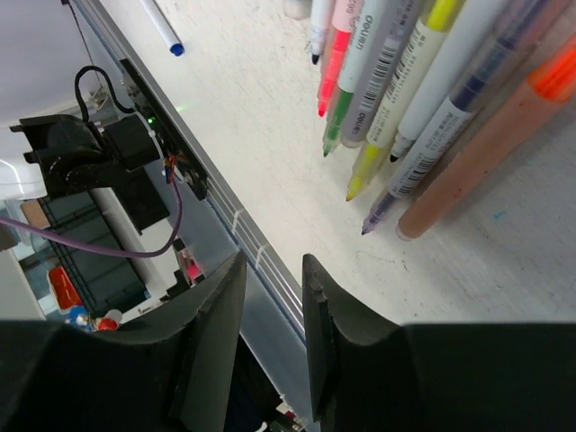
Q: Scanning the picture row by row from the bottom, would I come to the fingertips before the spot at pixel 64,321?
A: No.
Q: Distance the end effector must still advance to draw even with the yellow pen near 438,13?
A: Approximately 2.1 cm.
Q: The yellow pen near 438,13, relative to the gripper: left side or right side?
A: I'd say right.
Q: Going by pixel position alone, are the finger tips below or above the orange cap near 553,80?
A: In the 2D image, the finger tips are below the orange cap near 553,80.
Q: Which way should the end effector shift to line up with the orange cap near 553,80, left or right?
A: Going by the photo, right.
